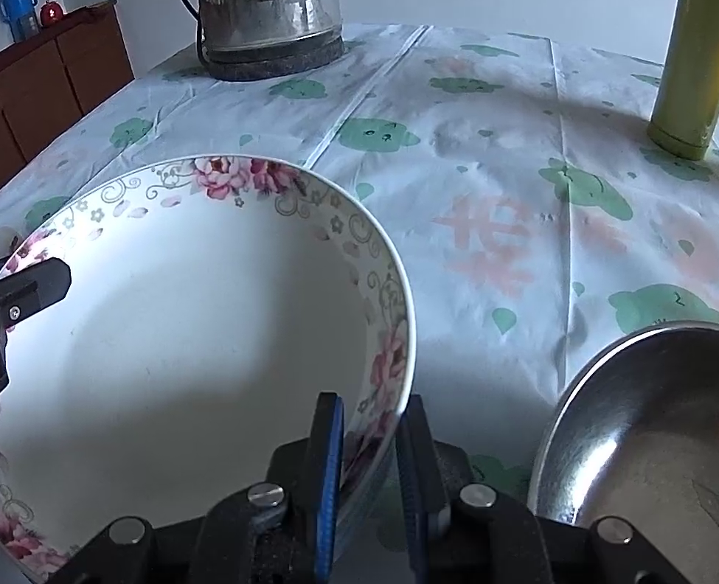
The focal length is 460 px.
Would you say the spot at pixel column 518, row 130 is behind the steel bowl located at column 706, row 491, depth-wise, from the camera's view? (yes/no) yes
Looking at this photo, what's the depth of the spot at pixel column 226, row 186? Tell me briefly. The distance from the camera to the spot at pixel column 226, row 186 is 0.187 m.
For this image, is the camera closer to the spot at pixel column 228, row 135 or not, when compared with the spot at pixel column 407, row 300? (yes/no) no
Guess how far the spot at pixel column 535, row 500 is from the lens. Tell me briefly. The spot at pixel column 535, row 500 appears at a camera distance of 0.091 m.
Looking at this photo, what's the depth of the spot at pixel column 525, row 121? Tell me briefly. The range from the camera to the spot at pixel column 525, row 121 is 0.328 m.
